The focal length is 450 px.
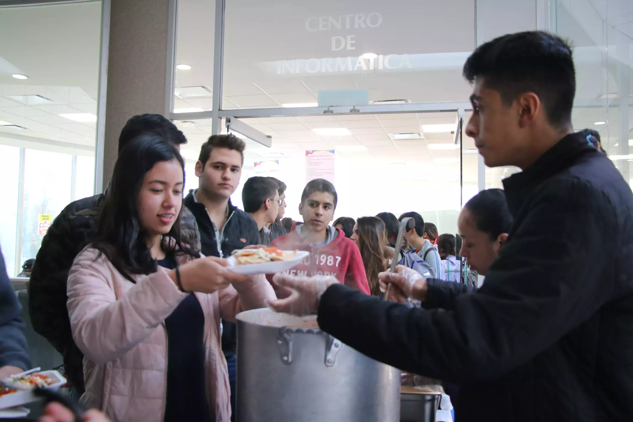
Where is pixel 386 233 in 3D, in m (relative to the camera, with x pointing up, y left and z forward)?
(-0.20, -0.61, 3.98)

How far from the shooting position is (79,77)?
448 centimetres

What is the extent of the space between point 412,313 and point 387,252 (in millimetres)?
2967

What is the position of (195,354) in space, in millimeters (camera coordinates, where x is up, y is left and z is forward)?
(-455, 385, 1433)

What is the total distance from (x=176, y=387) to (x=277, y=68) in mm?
3512

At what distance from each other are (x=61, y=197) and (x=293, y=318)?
393cm

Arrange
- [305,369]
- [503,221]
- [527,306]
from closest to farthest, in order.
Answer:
[527,306], [305,369], [503,221]

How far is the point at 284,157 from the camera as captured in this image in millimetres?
5121

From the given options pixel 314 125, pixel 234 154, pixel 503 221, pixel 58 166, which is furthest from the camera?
pixel 314 125

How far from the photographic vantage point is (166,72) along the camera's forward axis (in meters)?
4.20

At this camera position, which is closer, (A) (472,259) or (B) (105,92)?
(A) (472,259)

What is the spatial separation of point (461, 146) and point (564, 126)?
3.02 metres

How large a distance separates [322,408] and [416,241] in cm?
407

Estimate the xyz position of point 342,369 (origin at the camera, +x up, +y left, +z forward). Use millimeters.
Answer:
(-404, -65, 1146)

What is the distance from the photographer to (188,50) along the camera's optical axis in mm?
4371

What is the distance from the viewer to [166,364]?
1.33 meters

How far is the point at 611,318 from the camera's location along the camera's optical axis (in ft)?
2.83

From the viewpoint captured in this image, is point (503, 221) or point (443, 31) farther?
point (443, 31)

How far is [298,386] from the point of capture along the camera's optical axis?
113 centimetres

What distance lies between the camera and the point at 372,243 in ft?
12.3

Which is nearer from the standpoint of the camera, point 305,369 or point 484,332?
point 484,332

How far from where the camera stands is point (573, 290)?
0.80m

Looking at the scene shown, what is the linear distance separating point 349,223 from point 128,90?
2.85 meters
